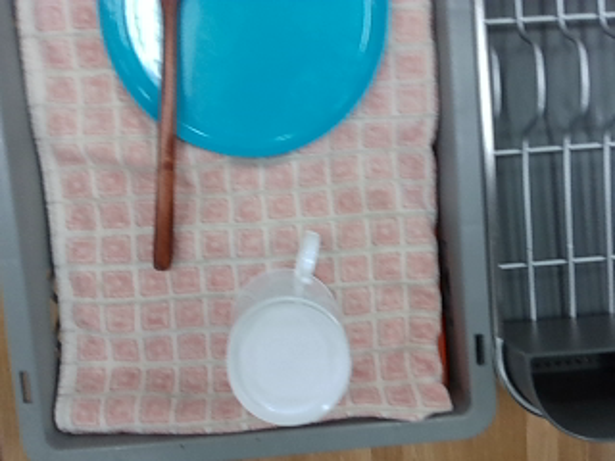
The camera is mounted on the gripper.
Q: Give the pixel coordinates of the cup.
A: <289, 352>
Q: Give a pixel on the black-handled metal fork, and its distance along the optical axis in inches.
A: I can't find the black-handled metal fork in this picture.
